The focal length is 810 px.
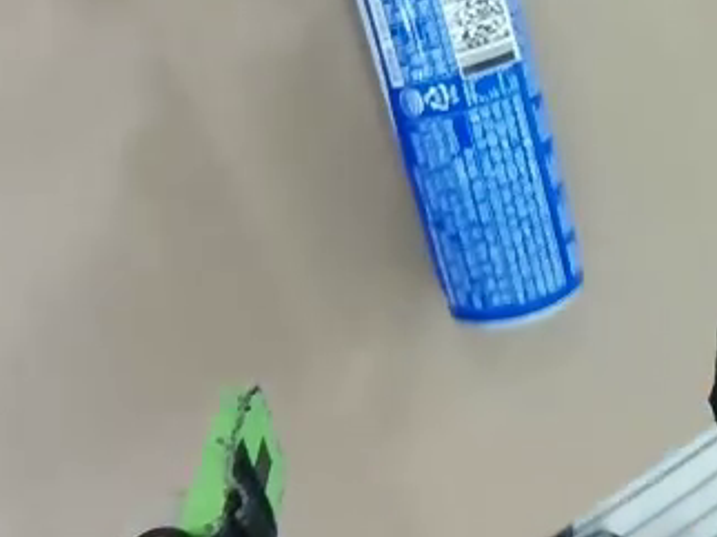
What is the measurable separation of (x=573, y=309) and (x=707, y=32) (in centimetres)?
13.1

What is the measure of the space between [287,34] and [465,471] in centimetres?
19.4

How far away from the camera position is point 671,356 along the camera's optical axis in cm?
34.3

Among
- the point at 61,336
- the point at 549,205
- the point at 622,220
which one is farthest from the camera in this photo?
the point at 622,220

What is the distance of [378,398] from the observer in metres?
0.32

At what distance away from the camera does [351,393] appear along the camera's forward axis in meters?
0.32

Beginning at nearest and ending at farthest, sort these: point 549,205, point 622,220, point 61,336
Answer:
point 549,205 < point 61,336 < point 622,220

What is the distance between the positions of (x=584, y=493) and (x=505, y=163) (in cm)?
18.3

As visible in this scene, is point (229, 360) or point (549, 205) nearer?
point (549, 205)

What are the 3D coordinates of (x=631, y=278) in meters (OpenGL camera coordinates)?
(0.115, -0.006, -0.327)

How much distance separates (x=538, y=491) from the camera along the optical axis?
0.35 m

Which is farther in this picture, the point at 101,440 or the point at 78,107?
the point at 101,440

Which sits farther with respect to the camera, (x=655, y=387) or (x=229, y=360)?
(x=655, y=387)

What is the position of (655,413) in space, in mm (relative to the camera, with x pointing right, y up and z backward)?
(135, -69, -349)

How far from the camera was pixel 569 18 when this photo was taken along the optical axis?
29.2cm

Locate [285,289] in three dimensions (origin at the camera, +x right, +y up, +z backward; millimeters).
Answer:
(-28, -8, -301)

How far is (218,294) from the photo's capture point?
11.68 inches

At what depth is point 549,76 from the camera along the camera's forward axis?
29.7cm

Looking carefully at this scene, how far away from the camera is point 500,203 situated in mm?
253

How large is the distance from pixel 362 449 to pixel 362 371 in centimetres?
3.5

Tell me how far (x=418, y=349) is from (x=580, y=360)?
0.239 feet

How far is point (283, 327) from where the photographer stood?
30.5cm

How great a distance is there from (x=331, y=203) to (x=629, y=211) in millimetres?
124
